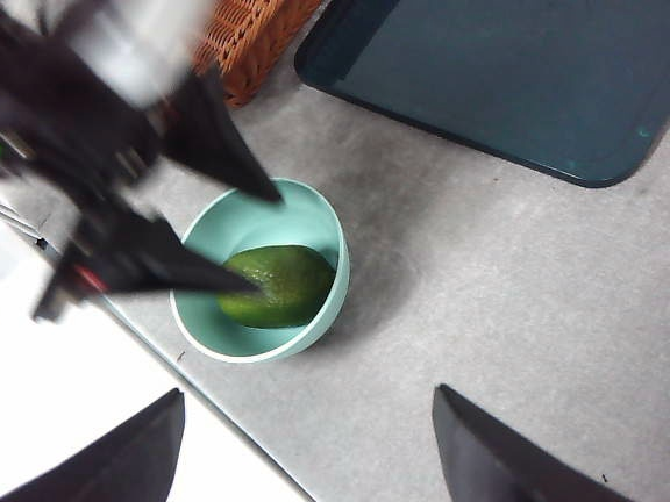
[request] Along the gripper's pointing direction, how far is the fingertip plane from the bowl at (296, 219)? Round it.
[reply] 25 centimetres
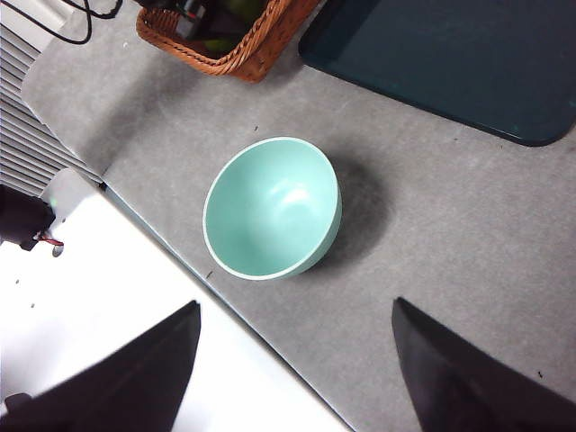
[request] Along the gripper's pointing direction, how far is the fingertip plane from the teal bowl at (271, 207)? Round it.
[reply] 25 centimetres
